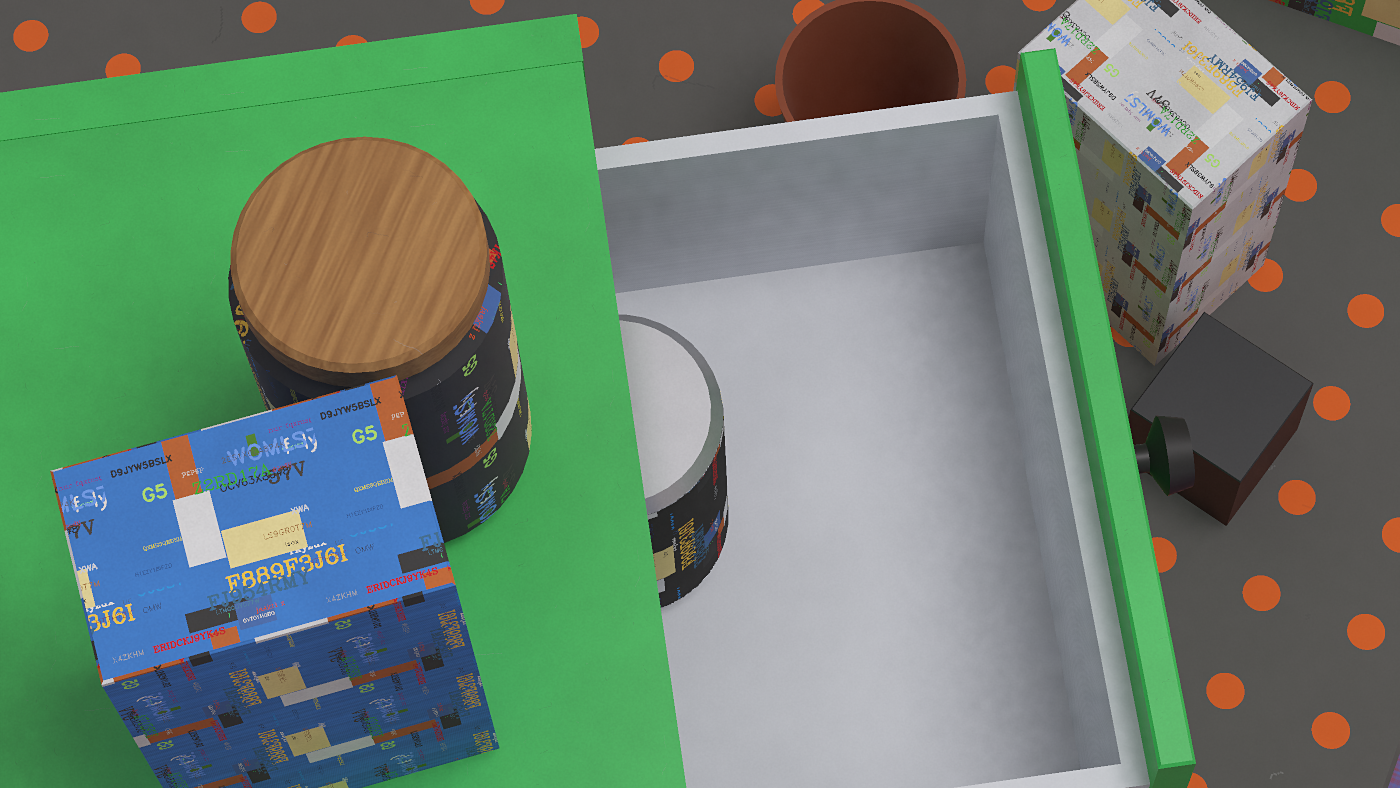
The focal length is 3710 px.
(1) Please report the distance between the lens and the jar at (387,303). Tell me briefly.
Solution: Maybe 1.04 m.
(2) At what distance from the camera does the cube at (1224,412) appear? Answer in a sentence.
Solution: The camera is 1.49 m from the cube at (1224,412).
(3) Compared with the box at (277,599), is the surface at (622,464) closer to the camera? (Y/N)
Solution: N.
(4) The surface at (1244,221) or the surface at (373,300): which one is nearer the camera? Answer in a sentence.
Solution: The surface at (373,300) is nearer the lens.
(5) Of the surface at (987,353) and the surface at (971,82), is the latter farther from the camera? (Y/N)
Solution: Y.
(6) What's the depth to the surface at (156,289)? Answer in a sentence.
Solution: That's 1.21 m.
